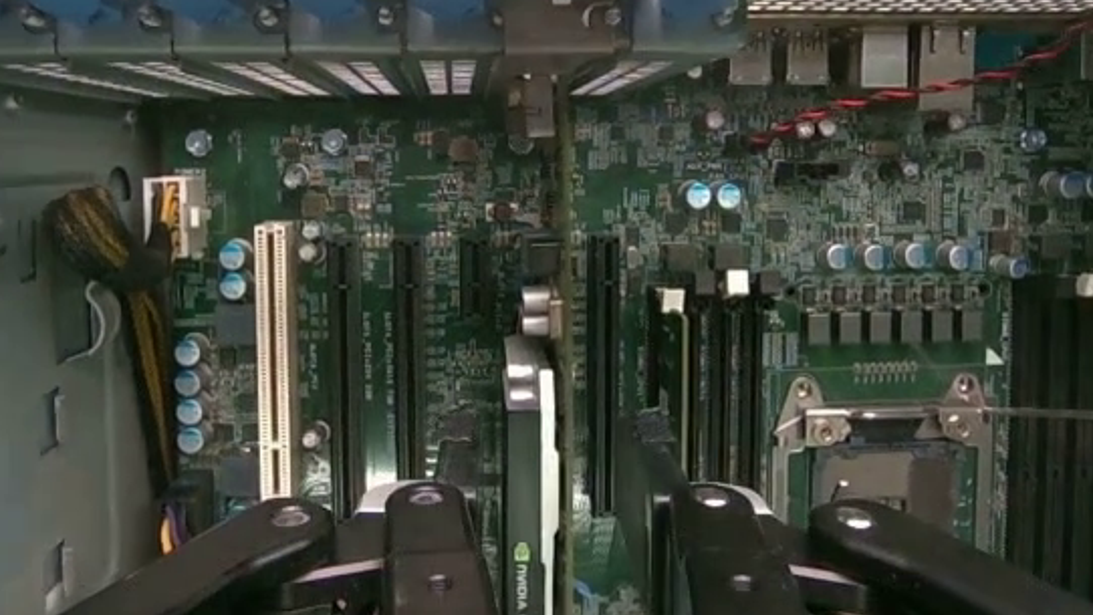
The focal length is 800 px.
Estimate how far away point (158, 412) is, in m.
0.241
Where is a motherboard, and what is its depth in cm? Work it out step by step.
Pixel: (797, 293)
Endpoints: (178, 386), (1011, 331)
Size in the image = √((1011 − 178)² + (386 − 331)²) = 835 px
Real size ≈ 27.2 cm
Depth = focal length × real size / size in the image = 800 × 27.2 / 835 = 26.1 cm
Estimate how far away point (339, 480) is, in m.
0.252
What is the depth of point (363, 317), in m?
0.252
